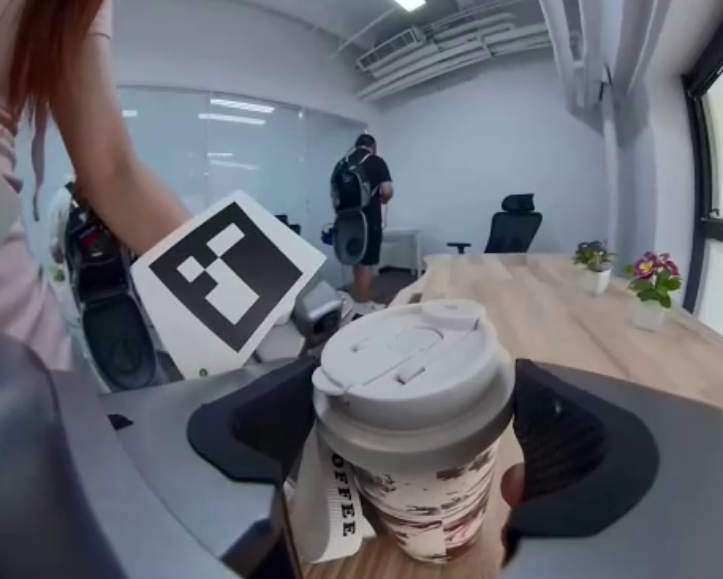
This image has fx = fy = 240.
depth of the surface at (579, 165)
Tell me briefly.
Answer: Roughly 5.0 feet.
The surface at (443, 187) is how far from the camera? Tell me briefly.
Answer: Roughly 9.1 feet.
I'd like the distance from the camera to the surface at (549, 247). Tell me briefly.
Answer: It's 6.6 feet away.
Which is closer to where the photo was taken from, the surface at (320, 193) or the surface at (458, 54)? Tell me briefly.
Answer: The closer one is the surface at (458, 54).
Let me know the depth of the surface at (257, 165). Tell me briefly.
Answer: Looks like 8.1 feet.
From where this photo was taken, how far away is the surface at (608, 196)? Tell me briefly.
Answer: That's 4.0 feet.
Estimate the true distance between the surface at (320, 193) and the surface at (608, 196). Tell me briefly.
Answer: About 10.8 feet, straight-line.
